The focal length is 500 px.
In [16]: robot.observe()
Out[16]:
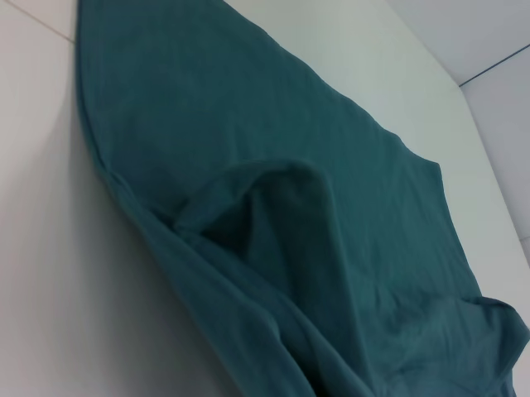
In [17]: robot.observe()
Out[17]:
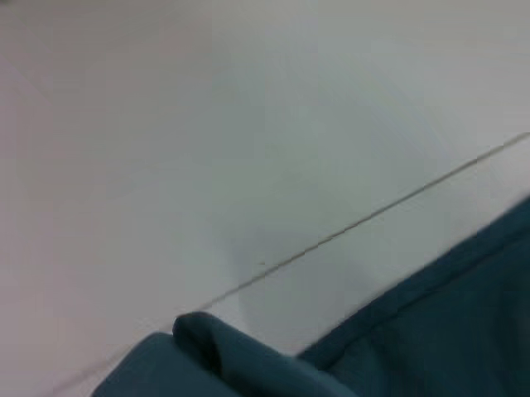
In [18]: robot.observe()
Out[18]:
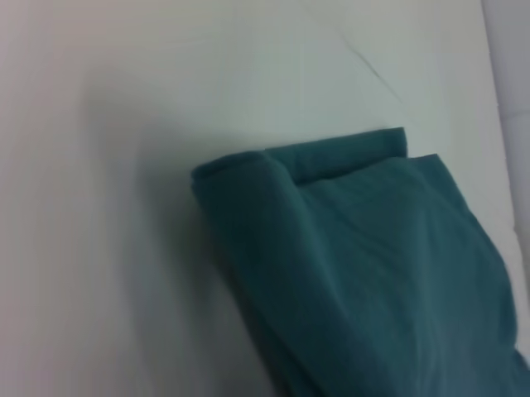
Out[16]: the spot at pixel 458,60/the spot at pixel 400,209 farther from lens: the spot at pixel 458,60
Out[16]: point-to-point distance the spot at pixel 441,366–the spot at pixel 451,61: 0.794 metres
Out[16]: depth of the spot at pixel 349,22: 0.707 metres
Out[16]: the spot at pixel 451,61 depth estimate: 1.060 metres
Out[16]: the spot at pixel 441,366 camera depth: 0.442 metres
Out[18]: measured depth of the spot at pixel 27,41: 0.159 metres
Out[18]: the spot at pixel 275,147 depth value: 0.260 metres
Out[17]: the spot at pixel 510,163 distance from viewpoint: 0.498 metres
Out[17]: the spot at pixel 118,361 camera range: 0.411 metres
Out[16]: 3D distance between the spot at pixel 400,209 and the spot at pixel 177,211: 0.327 metres
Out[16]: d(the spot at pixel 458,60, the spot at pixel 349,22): 0.458 metres
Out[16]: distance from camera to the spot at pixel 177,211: 0.288 metres
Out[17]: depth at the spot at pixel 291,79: 0.597 metres
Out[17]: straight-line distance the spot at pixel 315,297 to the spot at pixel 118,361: 0.170 metres
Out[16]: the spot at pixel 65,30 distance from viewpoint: 0.287 metres
